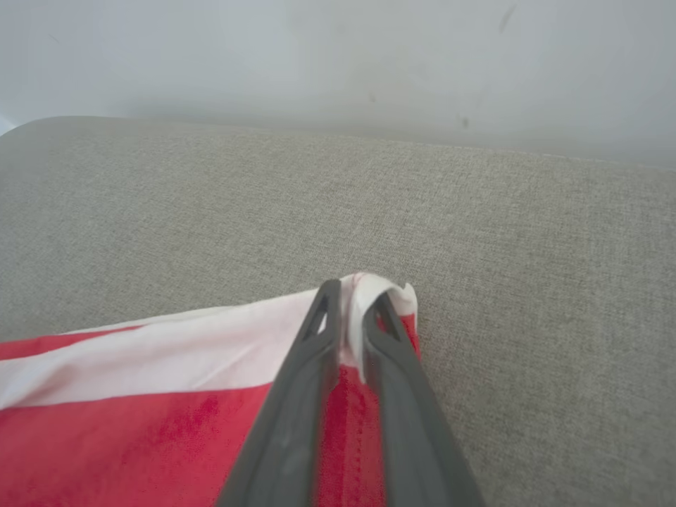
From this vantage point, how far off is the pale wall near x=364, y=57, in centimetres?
About 30.3 centimeters.
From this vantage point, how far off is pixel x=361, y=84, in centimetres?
About 32.5 centimeters.
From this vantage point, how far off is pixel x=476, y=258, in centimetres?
About 13.6 centimeters.
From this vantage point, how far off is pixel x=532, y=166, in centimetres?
About 16.0 centimeters.
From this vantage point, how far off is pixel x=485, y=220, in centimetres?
About 14.8 centimeters.
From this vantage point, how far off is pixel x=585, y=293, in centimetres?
About 11.3 centimeters.
